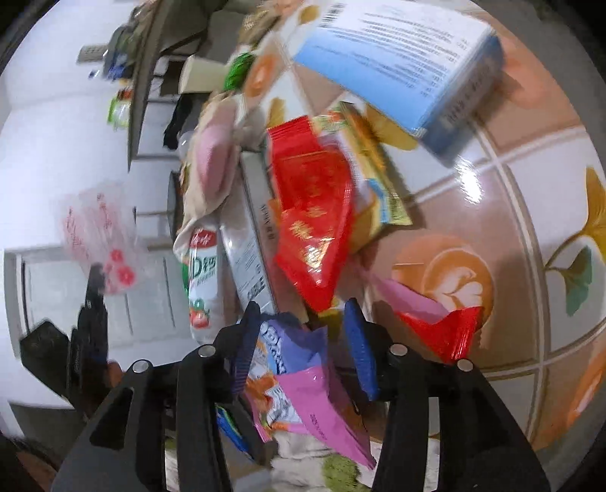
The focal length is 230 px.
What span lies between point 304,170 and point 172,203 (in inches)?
54.32

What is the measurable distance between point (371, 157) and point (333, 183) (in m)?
0.026

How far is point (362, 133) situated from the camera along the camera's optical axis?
0.120 m

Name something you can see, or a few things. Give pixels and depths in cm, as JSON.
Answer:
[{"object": "yellow wrapper", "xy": [374, 189], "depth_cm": 11.3}, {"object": "grey carton", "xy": [249, 235], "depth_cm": 20.7}]

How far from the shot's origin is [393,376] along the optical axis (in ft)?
0.223

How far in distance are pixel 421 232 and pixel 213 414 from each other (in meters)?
0.122

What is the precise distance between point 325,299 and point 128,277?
0.612ft

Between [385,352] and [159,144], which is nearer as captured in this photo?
[385,352]

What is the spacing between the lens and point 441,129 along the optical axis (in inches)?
3.20

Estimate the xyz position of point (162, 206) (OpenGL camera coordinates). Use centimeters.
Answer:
(-109.4, 35.1, -158.9)

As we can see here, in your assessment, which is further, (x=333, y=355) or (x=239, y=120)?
(x=239, y=120)

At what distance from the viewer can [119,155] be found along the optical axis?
55.96 inches

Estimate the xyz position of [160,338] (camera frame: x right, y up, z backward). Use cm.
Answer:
(-120.0, -75.7, -163.0)

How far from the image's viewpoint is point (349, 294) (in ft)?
0.509

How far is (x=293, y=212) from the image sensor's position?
0.143 meters

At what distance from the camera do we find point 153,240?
1.572 metres

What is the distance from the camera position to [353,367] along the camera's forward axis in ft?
0.500

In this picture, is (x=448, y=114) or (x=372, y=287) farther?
(x=372, y=287)
